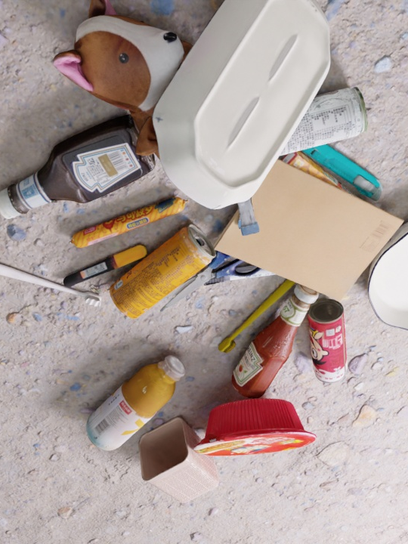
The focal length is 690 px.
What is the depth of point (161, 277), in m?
0.897
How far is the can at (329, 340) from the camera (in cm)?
105.2
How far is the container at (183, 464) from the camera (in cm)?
114.8
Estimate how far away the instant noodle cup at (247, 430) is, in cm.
109.4
